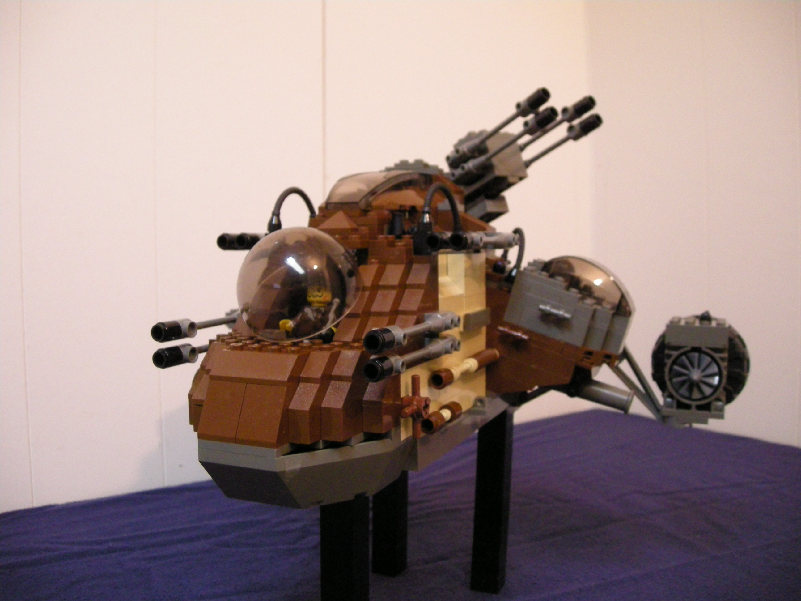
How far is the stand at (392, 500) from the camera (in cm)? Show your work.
Edges: (499, 413), (498, 592)
True span: about 9.5 cm
Apparent span = sqrt((499 - 498)^2 + (592 - 413)^2) = 179 px
Focal length: about 810 px
Depth = focal length * true span / apparent span = 810 * 9.5 / 179 = 43.0 cm
